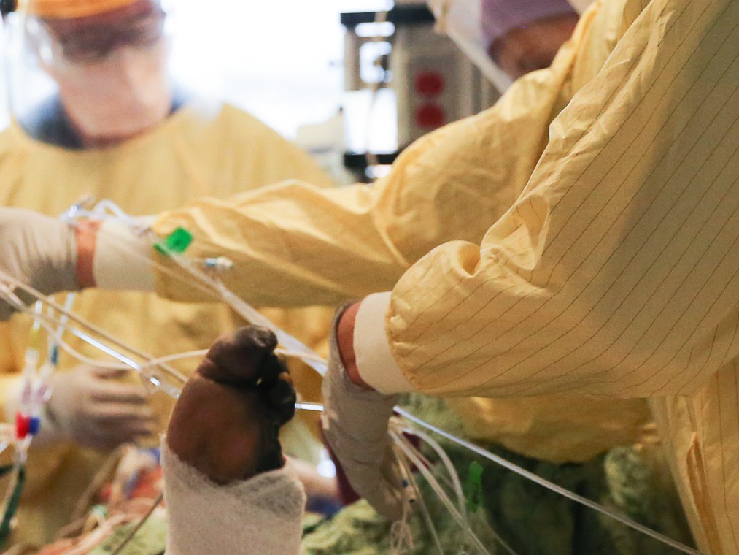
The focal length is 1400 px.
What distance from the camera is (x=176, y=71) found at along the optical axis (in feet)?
9.38

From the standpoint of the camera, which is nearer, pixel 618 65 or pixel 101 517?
pixel 618 65

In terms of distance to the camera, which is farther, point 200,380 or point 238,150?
point 238,150

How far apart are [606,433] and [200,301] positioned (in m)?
0.56

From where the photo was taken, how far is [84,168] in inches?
112

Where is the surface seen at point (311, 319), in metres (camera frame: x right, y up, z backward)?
(-0.11, -0.08, -2.64)

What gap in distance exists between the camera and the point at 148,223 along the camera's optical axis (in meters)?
1.88

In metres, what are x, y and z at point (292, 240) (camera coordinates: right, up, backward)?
(-0.10, 0.05, -1.82)

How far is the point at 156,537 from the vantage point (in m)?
1.67

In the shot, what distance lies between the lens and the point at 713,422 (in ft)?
4.36

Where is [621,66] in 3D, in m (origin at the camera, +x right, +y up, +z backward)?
(0.21, 0.18, -1.19)

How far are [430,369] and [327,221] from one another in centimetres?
63

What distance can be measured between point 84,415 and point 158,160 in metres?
0.62

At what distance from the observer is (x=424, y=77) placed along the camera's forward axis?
2542 mm

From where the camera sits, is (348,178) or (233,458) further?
(348,178)

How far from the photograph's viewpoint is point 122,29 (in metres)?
2.67

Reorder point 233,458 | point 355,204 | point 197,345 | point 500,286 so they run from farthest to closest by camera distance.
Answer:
1. point 197,345
2. point 355,204
3. point 500,286
4. point 233,458

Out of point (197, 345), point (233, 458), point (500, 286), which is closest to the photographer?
point (233, 458)

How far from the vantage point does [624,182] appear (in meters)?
1.15

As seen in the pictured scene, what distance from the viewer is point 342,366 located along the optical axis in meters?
1.39

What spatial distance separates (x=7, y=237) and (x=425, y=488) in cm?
64

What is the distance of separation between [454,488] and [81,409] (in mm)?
1050

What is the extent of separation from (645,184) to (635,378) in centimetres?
17
